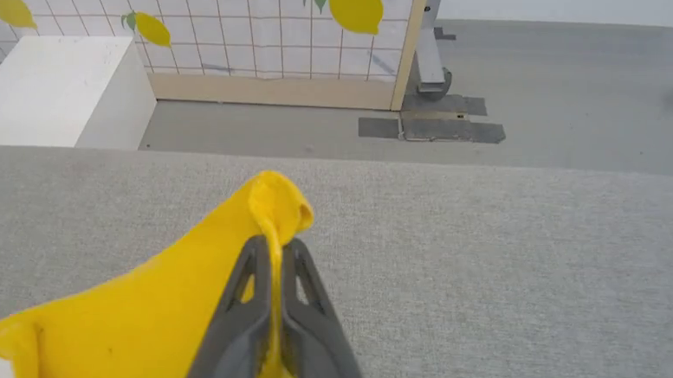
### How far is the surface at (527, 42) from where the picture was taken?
It's roughly 944 mm from the lens.

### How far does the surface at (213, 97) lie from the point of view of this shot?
Somewhere near 784 mm.

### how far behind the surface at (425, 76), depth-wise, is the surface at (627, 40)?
by 201 mm

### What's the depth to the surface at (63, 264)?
About 201 mm from the camera.

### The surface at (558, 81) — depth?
Close to 879 mm.

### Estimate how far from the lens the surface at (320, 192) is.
I'd estimate 250 mm.

